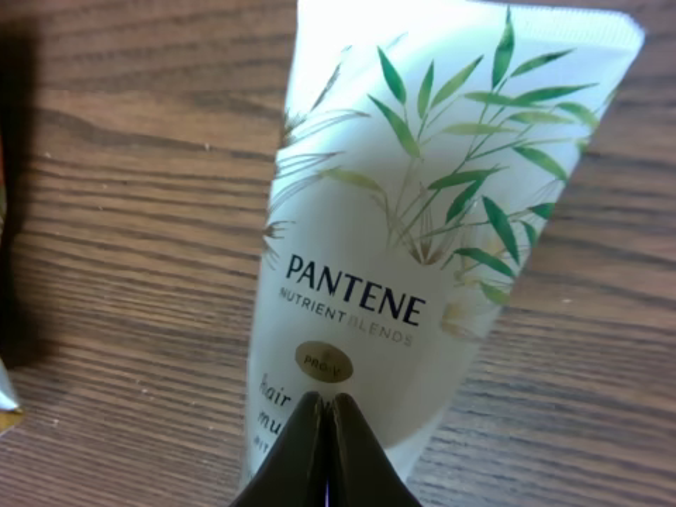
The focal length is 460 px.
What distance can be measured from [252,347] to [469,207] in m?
0.076

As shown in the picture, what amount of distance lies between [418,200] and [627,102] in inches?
2.12

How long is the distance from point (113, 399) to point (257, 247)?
0.080 m

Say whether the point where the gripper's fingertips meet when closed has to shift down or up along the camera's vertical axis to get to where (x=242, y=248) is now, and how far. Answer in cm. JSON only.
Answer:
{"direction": "up", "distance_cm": 3.6}

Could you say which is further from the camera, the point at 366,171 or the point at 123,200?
the point at 123,200

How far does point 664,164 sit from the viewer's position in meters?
0.111

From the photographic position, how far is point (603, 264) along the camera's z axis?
0.118 meters

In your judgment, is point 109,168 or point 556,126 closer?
point 556,126

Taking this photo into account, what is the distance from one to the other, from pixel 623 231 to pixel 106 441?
179 mm

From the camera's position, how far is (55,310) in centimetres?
15.8

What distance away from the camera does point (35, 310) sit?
0.523ft

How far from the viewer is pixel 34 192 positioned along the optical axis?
15.1cm

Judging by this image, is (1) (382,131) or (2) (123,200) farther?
(2) (123,200)

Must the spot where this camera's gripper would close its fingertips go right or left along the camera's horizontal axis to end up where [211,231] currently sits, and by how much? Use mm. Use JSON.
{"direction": "left", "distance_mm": 36}

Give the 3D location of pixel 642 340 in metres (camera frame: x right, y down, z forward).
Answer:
(0.078, 0.022, 0.119)

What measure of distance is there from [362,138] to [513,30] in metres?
0.044

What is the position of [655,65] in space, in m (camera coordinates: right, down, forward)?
(0.074, -0.044, 0.107)

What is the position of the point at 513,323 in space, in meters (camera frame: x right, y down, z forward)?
(0.047, 0.019, 0.125)

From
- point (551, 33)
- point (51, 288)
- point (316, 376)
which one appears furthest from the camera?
point (51, 288)

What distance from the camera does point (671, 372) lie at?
0.119m

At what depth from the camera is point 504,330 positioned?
12.6 cm

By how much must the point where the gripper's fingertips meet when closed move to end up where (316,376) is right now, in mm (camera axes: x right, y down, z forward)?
(-3, 1, 37)

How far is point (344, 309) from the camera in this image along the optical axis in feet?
0.413

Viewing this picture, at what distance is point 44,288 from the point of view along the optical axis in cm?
15.7

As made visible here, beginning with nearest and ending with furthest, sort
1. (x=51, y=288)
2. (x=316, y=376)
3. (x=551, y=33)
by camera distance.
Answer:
(x=551, y=33) < (x=316, y=376) < (x=51, y=288)

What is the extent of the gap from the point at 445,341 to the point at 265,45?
96 millimetres

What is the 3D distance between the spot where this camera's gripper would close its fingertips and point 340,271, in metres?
0.042
